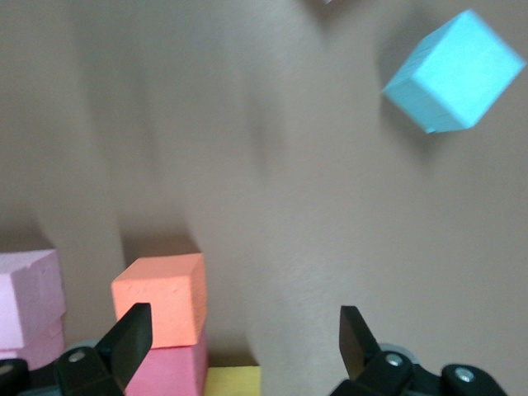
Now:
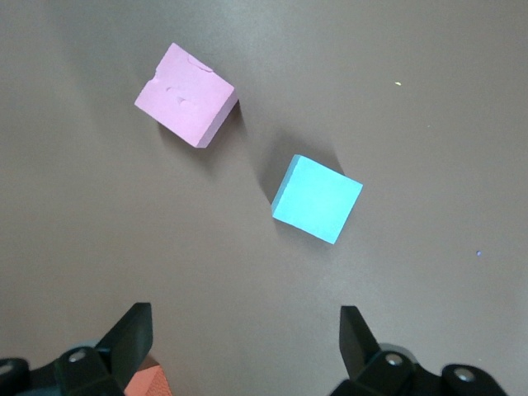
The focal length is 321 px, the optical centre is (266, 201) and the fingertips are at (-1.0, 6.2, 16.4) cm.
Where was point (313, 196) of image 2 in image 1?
[466, 63]
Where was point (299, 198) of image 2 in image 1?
[450, 61]
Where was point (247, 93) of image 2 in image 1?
out of view
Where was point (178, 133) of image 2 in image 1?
out of view
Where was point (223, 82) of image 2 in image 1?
out of view
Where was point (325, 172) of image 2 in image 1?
[488, 36]
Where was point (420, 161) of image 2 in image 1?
out of view
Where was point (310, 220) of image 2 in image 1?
[457, 90]
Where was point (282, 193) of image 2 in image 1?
[428, 53]
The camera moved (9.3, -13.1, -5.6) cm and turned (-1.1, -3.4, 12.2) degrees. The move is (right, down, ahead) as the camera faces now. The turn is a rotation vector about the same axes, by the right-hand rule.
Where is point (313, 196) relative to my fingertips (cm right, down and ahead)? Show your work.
Same point in image 1: (466, 63)
Lens distortion: small
Without the rotation = (466, 63) rotated by (1.1, 3.4, -12.2) degrees = (459, 7)
Shift in y = 7 - 196 = -189 px
Pixels from centre = 7 - 201 = -194 px
Depth = (focal length * move down - pixels from centre * move ahead) / shift = (321 * (-13.1) - (-194) * (-5.6)) / (-189) = (-4205.1 - 1086.4) / (-189) = -5291.5 / (-189) = 28.0 cm
Right of the camera = (x - centre x) * depth / focal length = (313 - 266) * 28.0 / 321 = 4.1 cm
Down from the camera = (y - centre y) * depth / focal length = (196 - 201) * 28.0 / 321 = -0.4 cm
Offset = (right, down, depth) - fingertips = (4.1, -0.4, 28.0) - (-1.0, 6.2, 16.4) = (5.1, -6.6, 11.6) cm
If I closed now, would that point be between the fingertips? no
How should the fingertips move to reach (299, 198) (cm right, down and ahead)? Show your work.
Same point in image 1: (450, 61)
Lens distortion: small
Without the rotation = (450, 61) rotated by (1.1, 3.4, -12.2) degrees = (442, 9)
Shift in y = 9 - 198 = -189 px
Pixels from centre = 9 - 201 = -192 px
Depth = (focal length * move down - pixels from centre * move ahead) / shift = (321 * (-13.1) - (-192) * (-5.6)) / (-189) = (-4205.1 - 1075.2) / (-189) = -5280.3 / (-189) = 27.9 cm
Right of the camera = (x - centre x) * depth / focal length = (299 - 266) * 27.9 / 321 = 2.9 cm
Down from the camera = (y - centre y) * depth / focal length = (198 - 201) * 27.9 / 321 = -0.3 cm
Offset = (right, down, depth) - fingertips = (2.9, -0.3, 27.9) - (-1.0, 6.2, 16.4) = (3.9, -6.5, 11.5) cm
If I closed now, would that point be between the fingertips? no
